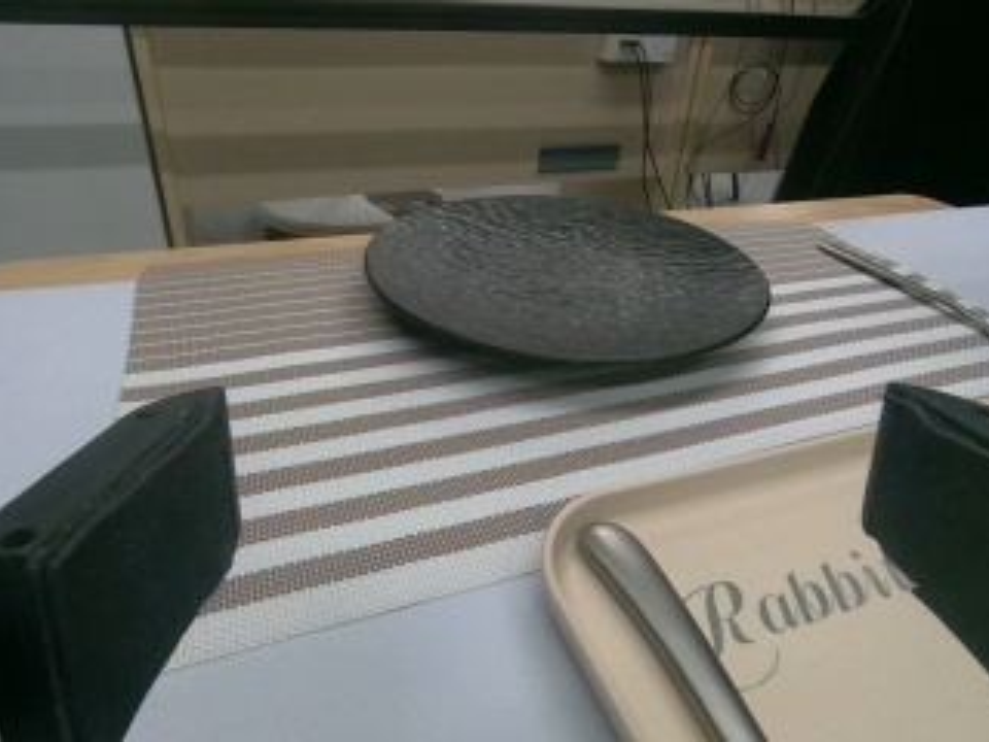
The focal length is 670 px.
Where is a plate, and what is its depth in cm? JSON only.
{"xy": [545, 276], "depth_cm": 36.5}
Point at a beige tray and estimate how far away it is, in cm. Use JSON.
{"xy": [857, 672], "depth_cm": 17.5}
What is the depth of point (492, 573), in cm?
20.0
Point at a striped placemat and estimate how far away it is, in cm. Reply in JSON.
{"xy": [421, 443], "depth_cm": 25.0}
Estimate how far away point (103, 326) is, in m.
0.312
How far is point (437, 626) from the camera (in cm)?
18.2
